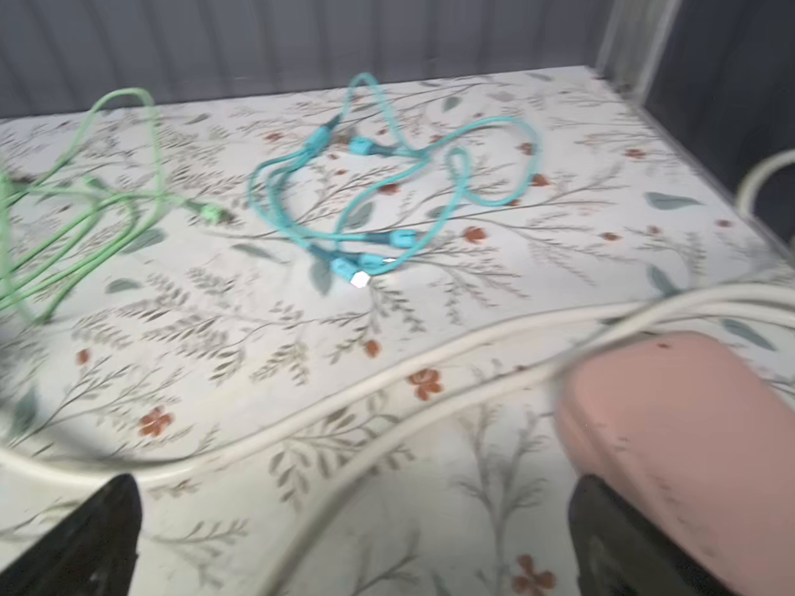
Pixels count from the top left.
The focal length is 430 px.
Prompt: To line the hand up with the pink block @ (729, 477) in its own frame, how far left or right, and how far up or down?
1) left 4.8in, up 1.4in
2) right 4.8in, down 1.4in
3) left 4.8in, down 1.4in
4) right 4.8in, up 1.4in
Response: 2) right 4.8in, down 1.4in

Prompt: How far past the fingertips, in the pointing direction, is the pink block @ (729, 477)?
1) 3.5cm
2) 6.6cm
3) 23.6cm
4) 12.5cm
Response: 1) 3.5cm

